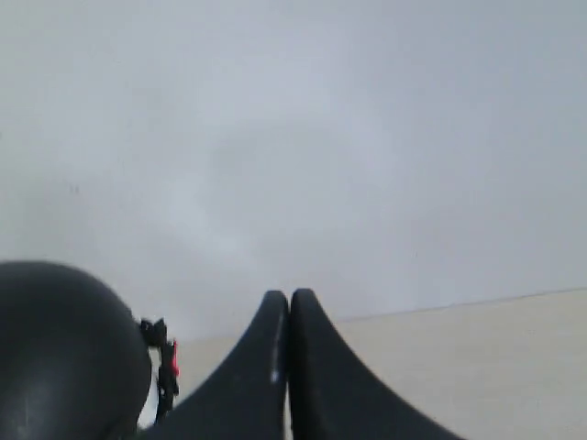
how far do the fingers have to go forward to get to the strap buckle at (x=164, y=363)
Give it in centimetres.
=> about 22.0 cm
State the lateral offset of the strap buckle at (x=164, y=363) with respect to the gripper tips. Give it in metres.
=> left 0.107 m
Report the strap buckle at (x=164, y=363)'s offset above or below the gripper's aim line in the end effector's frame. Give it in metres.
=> down 0.197 m
